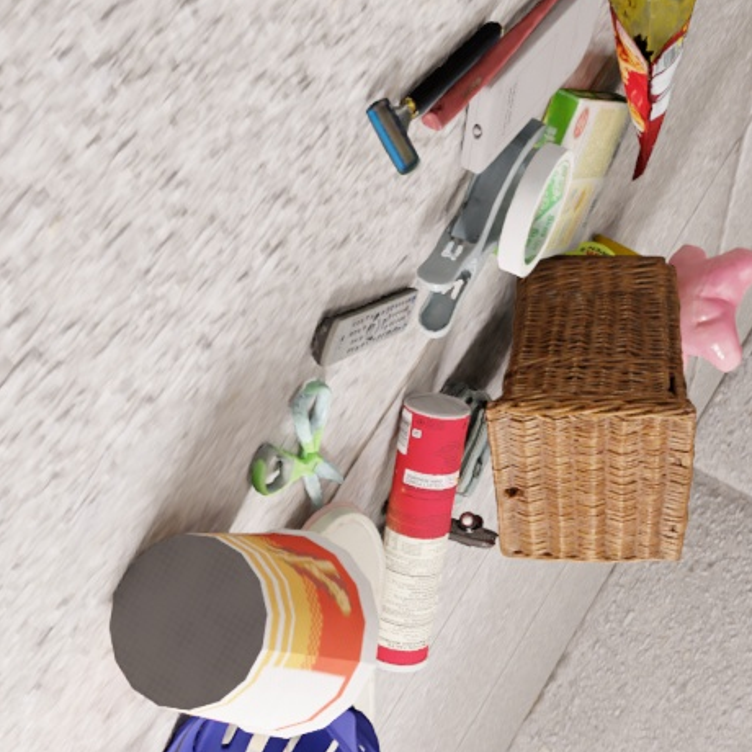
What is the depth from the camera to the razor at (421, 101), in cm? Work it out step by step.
Edges: (497, 21), (397, 173)
Physical size across the view ≈ 10.2 cm
Size in pixels = √((497 - 397)² + (173 - 21)²) = 182 px
Focal length ≈ 1500 px
Distance = focal length × physical size / size in pixels = 1500 × 10.2 / 182 = 84.1 cm
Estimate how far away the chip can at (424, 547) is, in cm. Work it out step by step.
Edges: (440, 393), (390, 667)
Physical size across the view ≈ 21.4 cm
Size in pixels = √((440 - 390)² + (667 - 393)²) = 279 px
Distance = focal length × physical size / size in pixels = 1500 × 21.4 / 279 = 115.1 cm
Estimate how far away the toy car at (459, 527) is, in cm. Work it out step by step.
Edges: (380, 511), (498, 537)
Physical size across the view ≈ 9.9 cm
Size in pixels = √((498 - 380)² + (537 - 511)²) = 121 px
Distance = focal length × physical size / size in pixels = 1500 × 9.9 / 121 = 122.7 cm
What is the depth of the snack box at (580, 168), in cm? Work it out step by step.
Edges: (596, 92), (527, 266)
Physical size across the view ≈ 14.6 cm
Size in pixels = √((596 - 527)² + (266 - 92)²) = 187 px
Distance = focal length × physical size / size in pixels = 1500 × 14.6 / 187 = 117.1 cm
